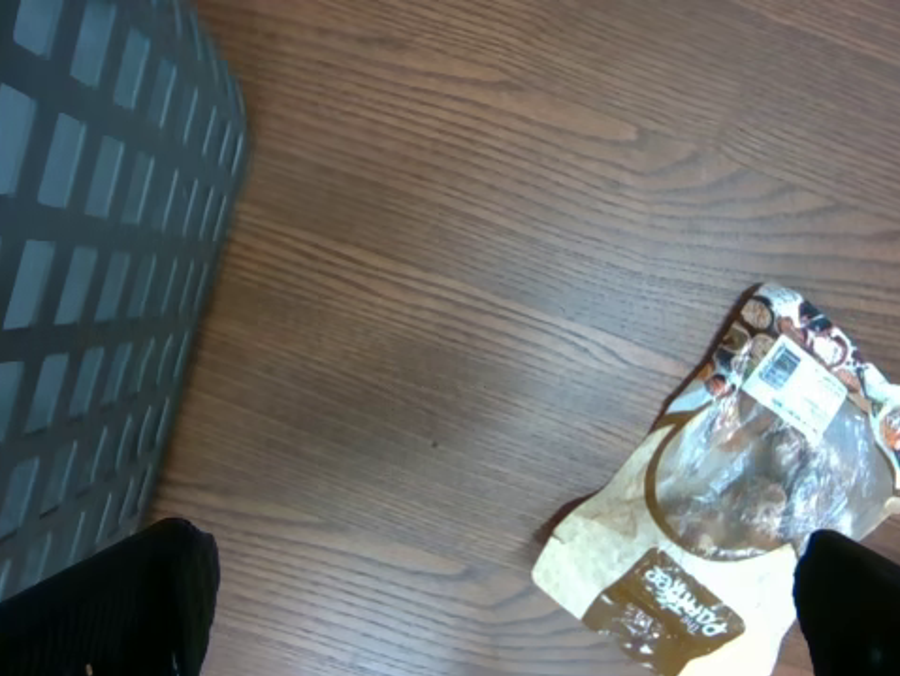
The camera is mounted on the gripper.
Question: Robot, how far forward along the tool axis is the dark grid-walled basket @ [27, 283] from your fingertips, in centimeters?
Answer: Roughly 9.8 centimeters

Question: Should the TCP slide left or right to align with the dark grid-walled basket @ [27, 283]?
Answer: Left

